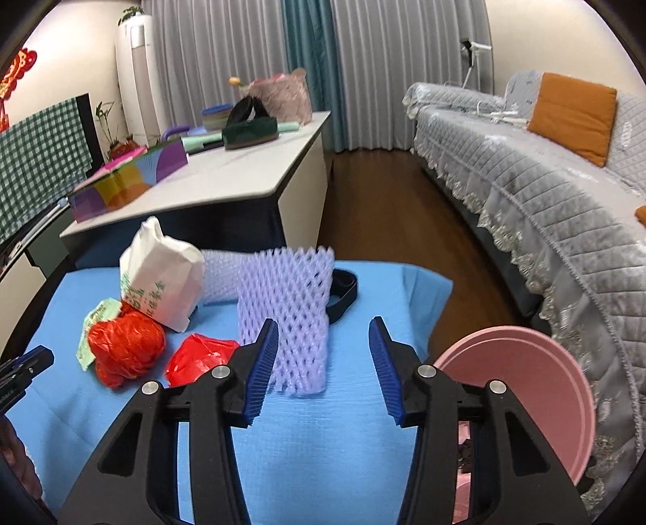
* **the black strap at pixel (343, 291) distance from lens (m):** 0.245
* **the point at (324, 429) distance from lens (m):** 0.158
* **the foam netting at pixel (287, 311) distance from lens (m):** 0.215
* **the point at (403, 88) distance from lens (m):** 1.533
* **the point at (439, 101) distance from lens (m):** 1.136
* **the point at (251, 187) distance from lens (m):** 0.279
